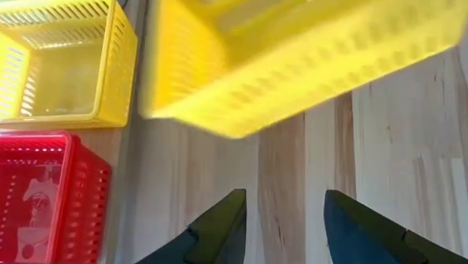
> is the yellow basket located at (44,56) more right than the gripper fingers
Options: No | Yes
No
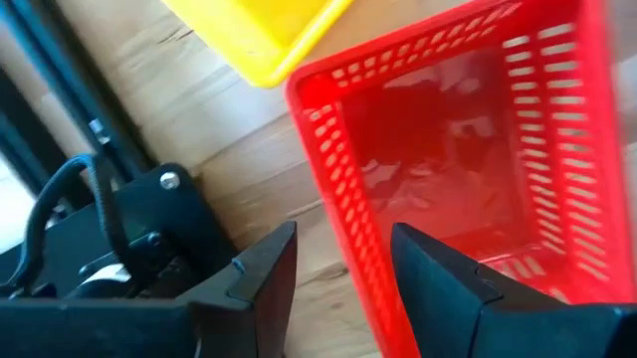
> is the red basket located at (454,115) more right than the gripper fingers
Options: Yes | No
Yes
